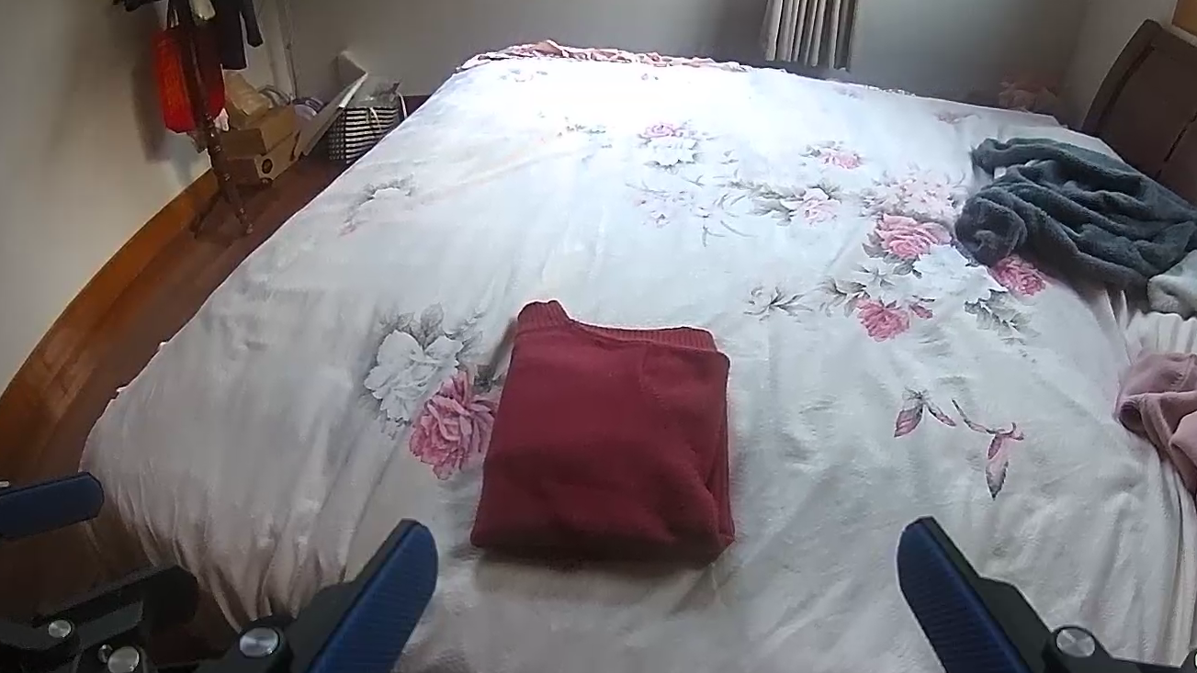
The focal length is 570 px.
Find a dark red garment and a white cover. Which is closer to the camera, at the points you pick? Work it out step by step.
Dark red garment: at (607, 454), depth ≈ 52.8 cm
White cover: at (770, 209), depth ≈ 97.4 cm
Comparison: 52.8 < 97.4
Answer: dark red garment
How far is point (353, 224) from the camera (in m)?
0.874
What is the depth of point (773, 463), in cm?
58.5
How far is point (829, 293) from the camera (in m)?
0.798
